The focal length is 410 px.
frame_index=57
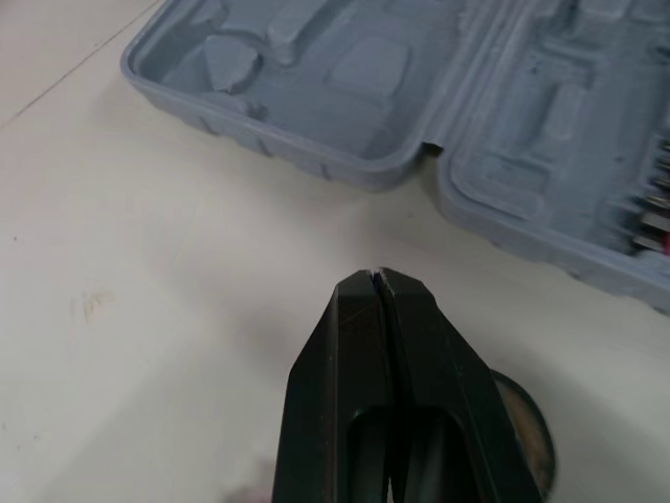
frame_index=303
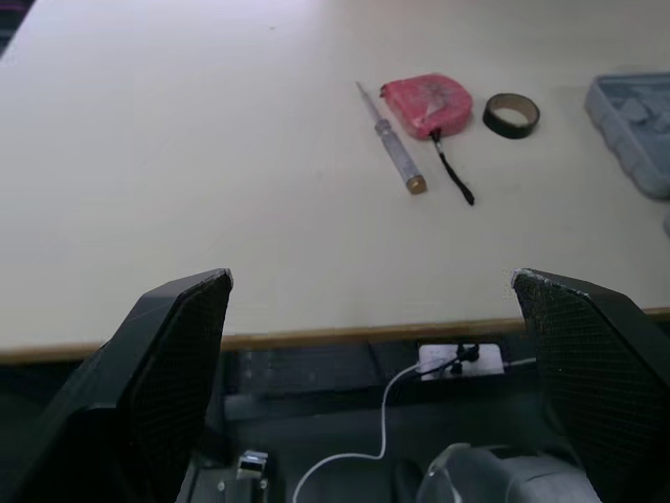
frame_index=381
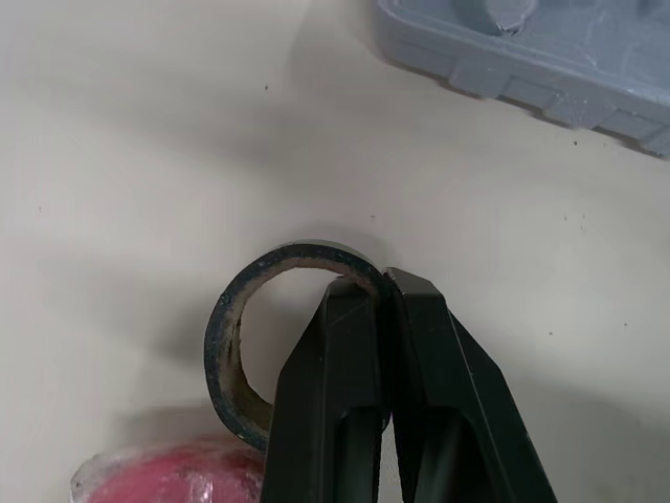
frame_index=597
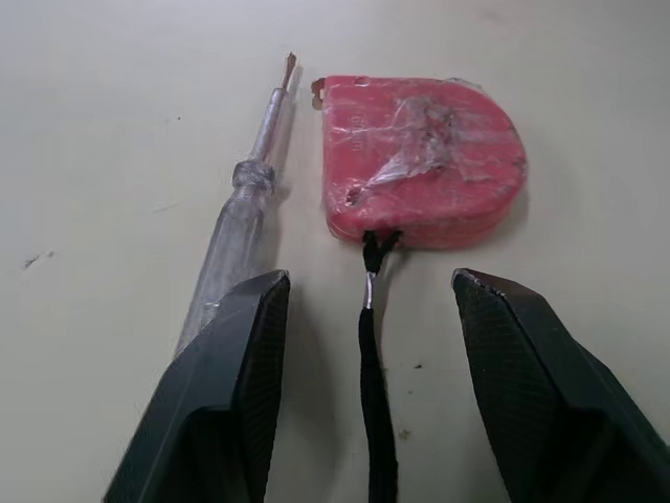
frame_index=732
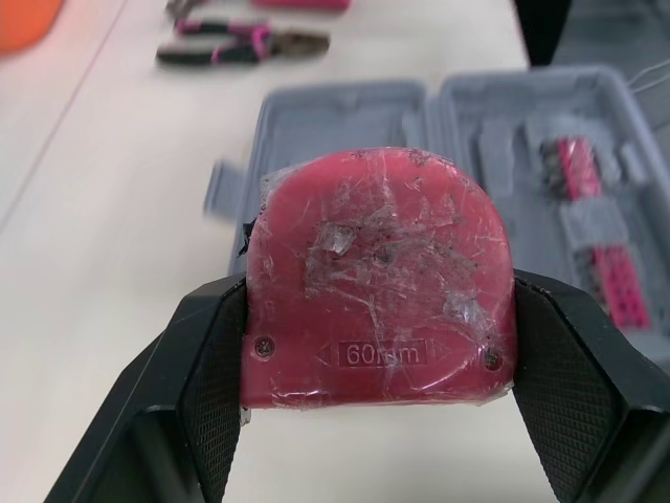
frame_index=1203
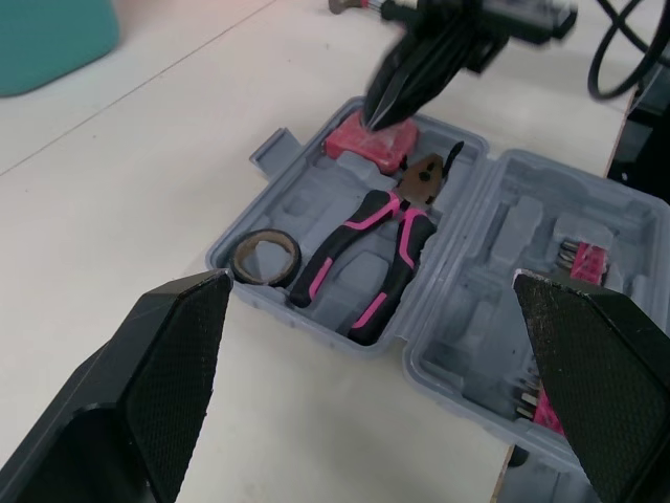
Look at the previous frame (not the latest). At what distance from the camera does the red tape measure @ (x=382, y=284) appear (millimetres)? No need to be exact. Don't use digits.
Eighty-six millimetres.
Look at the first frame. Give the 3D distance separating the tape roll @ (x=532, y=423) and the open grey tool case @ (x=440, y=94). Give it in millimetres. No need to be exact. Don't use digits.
One hundred eleven millimetres.
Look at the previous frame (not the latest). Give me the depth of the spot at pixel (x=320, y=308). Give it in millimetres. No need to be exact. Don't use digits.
Eighty-five millimetres.
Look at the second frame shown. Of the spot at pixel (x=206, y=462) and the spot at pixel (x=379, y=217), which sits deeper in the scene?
The spot at pixel (x=206, y=462).
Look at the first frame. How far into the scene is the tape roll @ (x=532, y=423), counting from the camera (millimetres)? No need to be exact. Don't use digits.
One hundred twelve millimetres.
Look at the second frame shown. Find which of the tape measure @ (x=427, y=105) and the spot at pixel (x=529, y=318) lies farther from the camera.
The tape measure @ (x=427, y=105).
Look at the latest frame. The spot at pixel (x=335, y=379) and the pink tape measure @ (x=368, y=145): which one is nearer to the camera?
The spot at pixel (x=335, y=379).
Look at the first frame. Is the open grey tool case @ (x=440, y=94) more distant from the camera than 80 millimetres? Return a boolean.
True
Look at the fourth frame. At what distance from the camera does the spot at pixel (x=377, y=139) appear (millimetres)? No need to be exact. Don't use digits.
One hundred eighteen millimetres.
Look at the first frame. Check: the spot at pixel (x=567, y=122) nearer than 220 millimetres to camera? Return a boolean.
True
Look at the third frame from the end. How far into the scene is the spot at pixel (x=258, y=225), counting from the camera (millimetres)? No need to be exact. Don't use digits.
One hundred thirteen millimetres.
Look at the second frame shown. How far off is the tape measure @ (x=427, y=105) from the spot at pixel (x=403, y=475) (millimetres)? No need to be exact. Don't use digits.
Six hundred ninety-seven millimetres.
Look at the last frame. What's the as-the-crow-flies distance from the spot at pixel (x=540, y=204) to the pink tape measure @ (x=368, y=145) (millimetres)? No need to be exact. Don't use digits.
One hundred twenty-seven millimetres.
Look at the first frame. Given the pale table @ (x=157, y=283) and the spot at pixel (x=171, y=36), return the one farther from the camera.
The spot at pixel (x=171, y=36).
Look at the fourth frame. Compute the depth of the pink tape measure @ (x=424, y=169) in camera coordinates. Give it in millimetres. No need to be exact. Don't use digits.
One hundred twelve millimetres.
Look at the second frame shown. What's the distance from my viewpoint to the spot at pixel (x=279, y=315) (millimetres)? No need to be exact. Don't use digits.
Two hundred thirty-five millimetres.
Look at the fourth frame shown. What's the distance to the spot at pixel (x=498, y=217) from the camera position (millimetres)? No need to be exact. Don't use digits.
One hundred fourteen millimetres.
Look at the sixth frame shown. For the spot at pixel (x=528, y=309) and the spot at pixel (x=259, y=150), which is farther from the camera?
The spot at pixel (x=259, y=150).
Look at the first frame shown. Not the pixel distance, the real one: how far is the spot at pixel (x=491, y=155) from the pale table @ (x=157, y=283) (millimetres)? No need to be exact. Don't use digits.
One hundred twenty-four millimetres.
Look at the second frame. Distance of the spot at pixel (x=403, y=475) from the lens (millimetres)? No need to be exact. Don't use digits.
Seven hundred sixty-two millimetres.
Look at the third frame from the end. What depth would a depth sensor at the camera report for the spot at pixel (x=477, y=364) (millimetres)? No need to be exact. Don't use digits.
Ninety-five millimetres.
